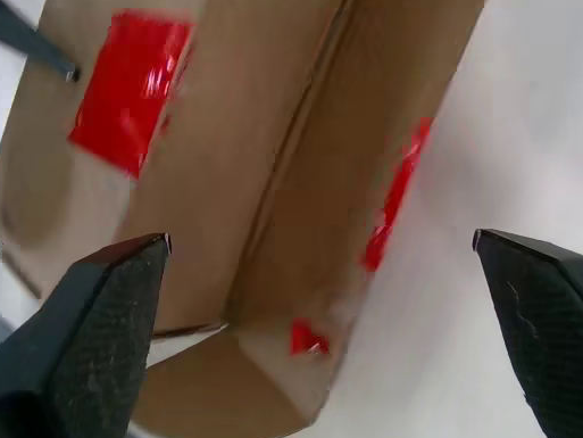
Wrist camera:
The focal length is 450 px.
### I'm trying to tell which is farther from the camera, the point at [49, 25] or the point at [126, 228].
The point at [49, 25]

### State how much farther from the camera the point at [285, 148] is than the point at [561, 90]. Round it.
~2 inches

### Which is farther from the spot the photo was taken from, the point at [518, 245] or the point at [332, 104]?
The point at [332, 104]

